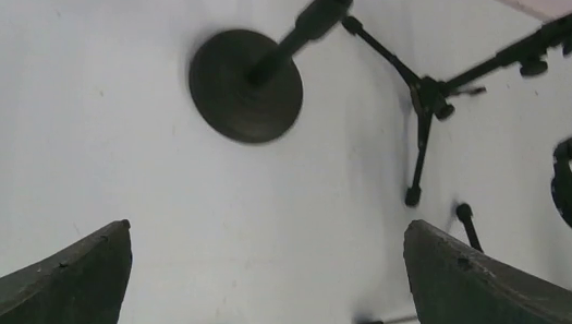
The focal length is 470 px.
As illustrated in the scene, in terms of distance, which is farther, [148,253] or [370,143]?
[370,143]

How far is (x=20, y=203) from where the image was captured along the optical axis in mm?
315

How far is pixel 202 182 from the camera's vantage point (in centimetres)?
38.6

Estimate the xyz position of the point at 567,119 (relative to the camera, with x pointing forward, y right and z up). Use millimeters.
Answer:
(700, 414, 62)

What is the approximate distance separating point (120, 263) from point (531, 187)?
59.9 cm

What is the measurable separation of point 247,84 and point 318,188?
11.7 cm

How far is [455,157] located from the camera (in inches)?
21.76

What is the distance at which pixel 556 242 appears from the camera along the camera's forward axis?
0.605m

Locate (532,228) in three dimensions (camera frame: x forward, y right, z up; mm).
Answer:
(588, 305, -83)

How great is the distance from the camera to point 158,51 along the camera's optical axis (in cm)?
39.8

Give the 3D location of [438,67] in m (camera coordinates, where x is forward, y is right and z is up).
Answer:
(0.582, 0.187, 0.116)

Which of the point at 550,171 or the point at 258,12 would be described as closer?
the point at 258,12

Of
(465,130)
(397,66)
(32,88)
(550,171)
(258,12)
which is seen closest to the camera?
(32,88)

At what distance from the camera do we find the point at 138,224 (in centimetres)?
35.1

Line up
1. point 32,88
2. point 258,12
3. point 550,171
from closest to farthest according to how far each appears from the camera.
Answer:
point 32,88 < point 258,12 < point 550,171

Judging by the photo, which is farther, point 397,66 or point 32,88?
point 397,66

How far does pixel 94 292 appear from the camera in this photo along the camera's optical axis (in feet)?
0.375

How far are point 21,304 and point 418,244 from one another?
0.099m

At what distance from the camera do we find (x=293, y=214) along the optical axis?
0.422m

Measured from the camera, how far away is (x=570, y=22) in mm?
385

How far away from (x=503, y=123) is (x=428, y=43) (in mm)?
148

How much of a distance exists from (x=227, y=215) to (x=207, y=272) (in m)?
0.049
